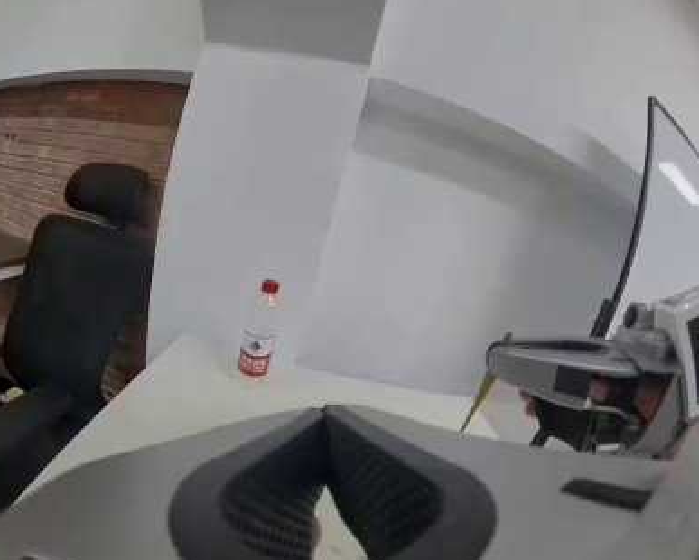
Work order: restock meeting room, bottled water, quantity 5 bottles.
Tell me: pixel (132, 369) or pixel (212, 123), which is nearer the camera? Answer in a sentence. Pretty sure it's pixel (212, 123).
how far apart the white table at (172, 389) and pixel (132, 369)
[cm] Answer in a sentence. My estimate is 63.3 cm.
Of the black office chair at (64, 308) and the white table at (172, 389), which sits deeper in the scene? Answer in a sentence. That's the black office chair.
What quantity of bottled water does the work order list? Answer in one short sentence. The work order lists 5 bottles of water.
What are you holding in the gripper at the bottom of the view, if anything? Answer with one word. Nothing
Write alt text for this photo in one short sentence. A plastic bottle with a red cap stands on a white table near a black office chair.
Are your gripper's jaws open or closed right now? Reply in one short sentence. The jaws look closed, with their tips meeting.
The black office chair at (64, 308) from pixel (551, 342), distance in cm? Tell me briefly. 100.9 cm
